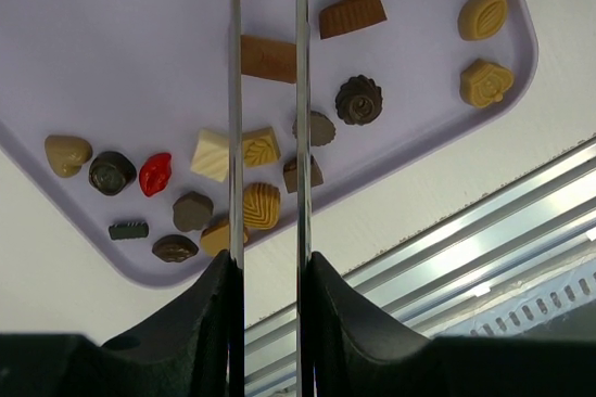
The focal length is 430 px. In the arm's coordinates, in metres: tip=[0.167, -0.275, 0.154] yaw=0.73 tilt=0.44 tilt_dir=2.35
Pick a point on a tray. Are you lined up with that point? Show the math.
Tray: pixel (97, 45)
Spot straight below the gripper: (276, 152)
Gap right in the image ≈ -0.106 m
Gap up in the image ≈ 0.061 m
Image right, in the arm's axes = (cos(yaw), sin(yaw)) = (cos(0.73), sin(0.73)) = (0.745, 0.667)
Image up, in the arm's axes = (-sin(yaw), cos(yaw)) = (-0.667, 0.745)
Move = gap right * image right + gap up * image up = -0.106 * (0.745, 0.667) + 0.061 * (-0.667, 0.745) = (-0.120, -0.025) m
New position = tip + move = (0.167, -0.275) + (-0.120, -0.025) = (0.047, -0.300) m
Distance to move = sqrt((-0.120)^2 + (-0.025)^2) = 0.123 m
Lined up (within 0.02 m)? 0.123 >= 0.02, so no
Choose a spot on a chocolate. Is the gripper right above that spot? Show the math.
Chocolate: pixel (359, 97)
Spot straight below the gripper: (276, 152)
Gap right in the image ≈ 0.048 m
Gap up in the image ≈ 0.036 m
Image right, in the arm's axes = (cos(yaw), sin(yaw)) = (cos(0.73), sin(0.73)) = (0.745, 0.667)
Image up, in the arm's axes = (-sin(yaw), cos(yaw)) = (-0.667, 0.745)
Move = gap right * image right + gap up * image up = 0.048 * (0.745, 0.667) + 0.036 * (-0.667, 0.745) = (0.012, 0.059) m
New position = tip + move = (0.167, -0.275) + (0.012, 0.059) = (0.179, -0.216) m
Distance to move = sqrt(0.012^2 + 0.059^2) = 0.060 m
Lined up (within 0.02 m)? 0.060 >= 0.02, so no
